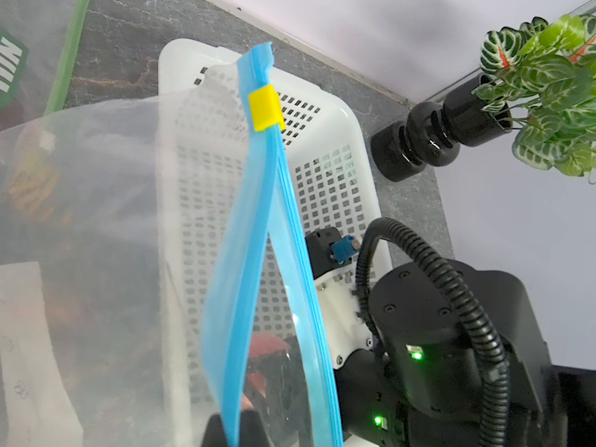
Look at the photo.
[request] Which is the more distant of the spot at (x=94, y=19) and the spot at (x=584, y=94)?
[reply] spot at (x=584, y=94)
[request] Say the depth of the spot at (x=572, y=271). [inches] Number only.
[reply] 27.1
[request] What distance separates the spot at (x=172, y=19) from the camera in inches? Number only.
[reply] 18.7
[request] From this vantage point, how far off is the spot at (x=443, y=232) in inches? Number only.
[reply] 31.3
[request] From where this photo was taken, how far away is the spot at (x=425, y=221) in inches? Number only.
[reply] 29.8
